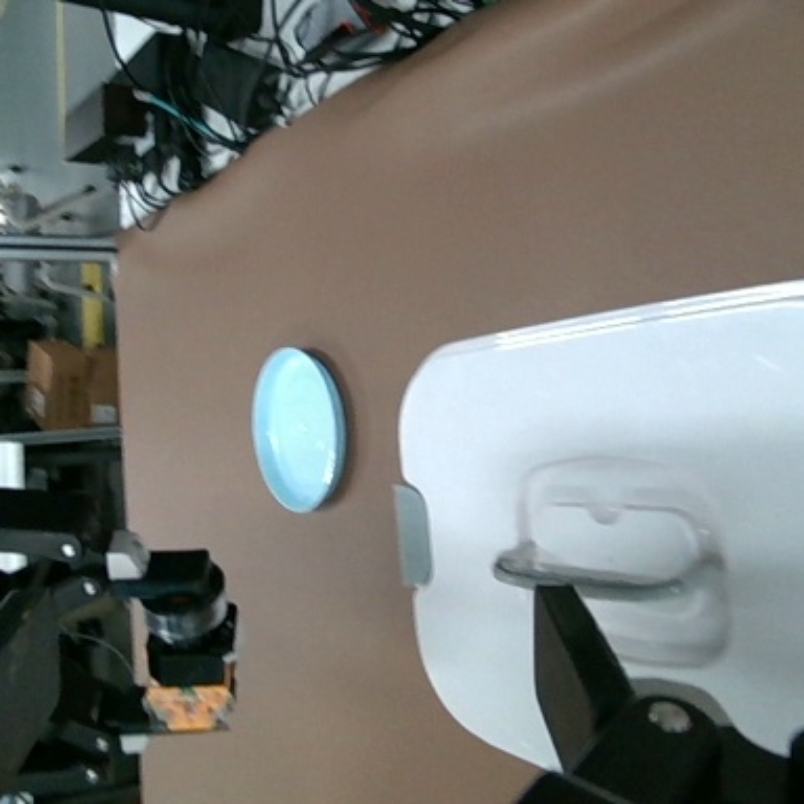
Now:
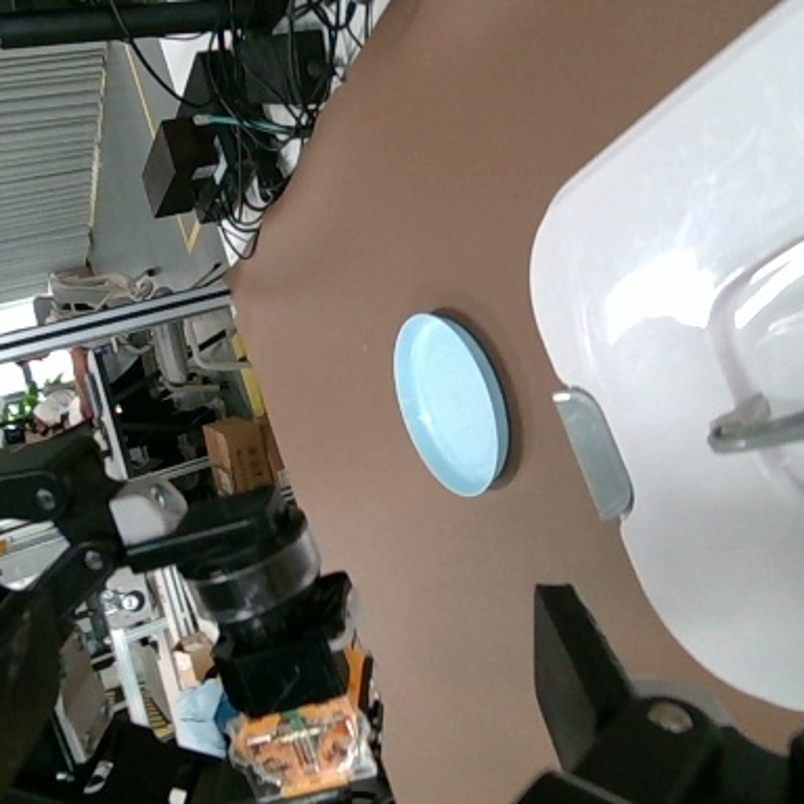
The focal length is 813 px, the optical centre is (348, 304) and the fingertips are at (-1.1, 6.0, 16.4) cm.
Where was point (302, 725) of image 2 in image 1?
[192, 694]
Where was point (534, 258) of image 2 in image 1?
[415, 384]
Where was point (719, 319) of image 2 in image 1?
[523, 483]
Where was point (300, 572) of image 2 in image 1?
[216, 614]
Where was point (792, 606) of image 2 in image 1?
[511, 683]
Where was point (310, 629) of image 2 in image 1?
[214, 647]
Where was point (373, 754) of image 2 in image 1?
[228, 714]
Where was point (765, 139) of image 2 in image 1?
[586, 390]
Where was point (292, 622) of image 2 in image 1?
[204, 642]
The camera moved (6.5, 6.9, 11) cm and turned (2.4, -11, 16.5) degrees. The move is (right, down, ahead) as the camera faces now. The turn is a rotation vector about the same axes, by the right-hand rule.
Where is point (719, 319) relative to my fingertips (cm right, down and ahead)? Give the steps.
In image 1: (523, 483)
Lens distortion: small
Corrected for the turn = (523, 483) rotated by (-2.4, 11, -16.5) degrees = (750, 447)
Disparity in y = 447 - 319 = 128 px
Pixels from centre = 447 - 304 = 143 px
Depth = (focal length · move down - pixels from centre · move ahead) / disparity = (813 · 6.9 - 143 · 11) / 128 = (5609.7 - 1573) / 128 = 4036.7 / 128 = 31.5 cm
Right of the camera = (x - centre x) · depth / focal length = (719 - 348) · 31.5 / 813 = 14.4 cm
Down from the camera = (y - centre y) · depth / focal length = (319 - 304) · 31.5 / 813 = 0.6 cm
From the fingertips = (right, down, depth) - fingertips = (14.4, 0.6, 31.5) - (-1.1, 6.0, 16.4) = (15.5, -5.4, 15.1) cm
Between the fingers? no
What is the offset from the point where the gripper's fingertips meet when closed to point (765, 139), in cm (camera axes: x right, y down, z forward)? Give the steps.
In image 1: (586, 390)
Lens distortion: small
Corrected for the turn = (586, 390) rotated by (-2.4, 11, -16.5) degrees = (789, 332)
Disparity in y = 332 - 139 = 193 px
Pixels from centre = 332 - 304 = 28 px
Depth = (focal length · move down - pixels from centre · move ahead) / disparity = (813 · 6.9 - 28 · 11) / 193 = (5609.7 - 308) / 193 = 5301.7 / 193 = 27.5 cm
Right of the camera ≈ 14.2 cm
Down from the camera ≈ -5.7 cm
From the fingertips = (right, down, depth) - fingertips = (14.2, -5.7, 27.5) - (-1.1, 6.0, 16.4) = (15.3, -11.7, 11.1) cm
Between the fingers? no
